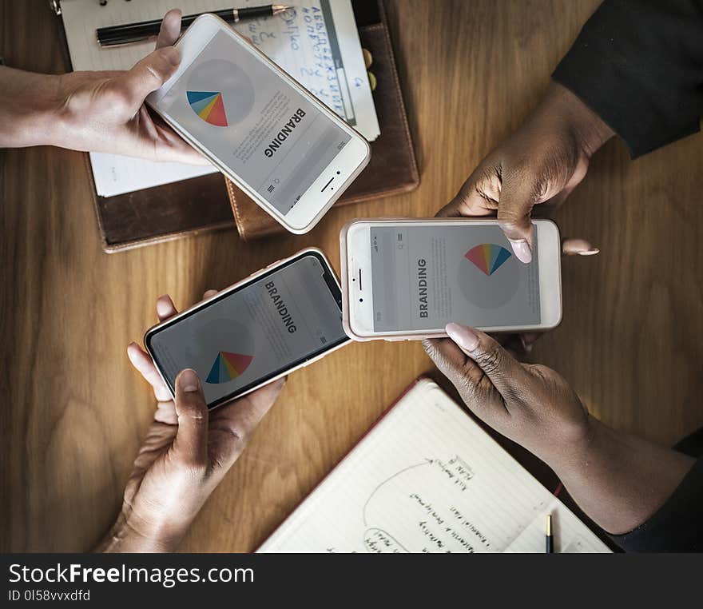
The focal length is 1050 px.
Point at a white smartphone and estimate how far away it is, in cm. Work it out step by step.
Location: (260, 125)
Edge pixels: (176, 46), (336, 198)
Span in the image = √((336 - 176)² + (198 - 46)²) = 221 px
True span ≈ 14.3 cm
Distance = focal length × true span / span in the image = 1050 × 14.3 / 221 = 67.9 cm
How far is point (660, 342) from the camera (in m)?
0.724
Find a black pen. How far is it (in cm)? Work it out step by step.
Location: (186, 20)
Edge pixels: (98, 37), (290, 7)
Span in the image = √((290 - 98)² + (37 - 7)²) = 194 px
True span ≈ 13.0 cm
Distance = focal length × true span / span in the image = 1050 × 13.0 / 194 = 70.4 cm
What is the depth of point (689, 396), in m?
0.722
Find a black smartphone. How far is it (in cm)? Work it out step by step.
Location: (254, 329)
Edge pixels: (160, 371), (340, 291)
Span in the image = √((340 - 160)² + (371 - 291)²) = 197 px
True span ≈ 13.1 cm
Distance = focal length × true span / span in the image = 1050 × 13.1 / 197 = 69.8 cm
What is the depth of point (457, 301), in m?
0.676
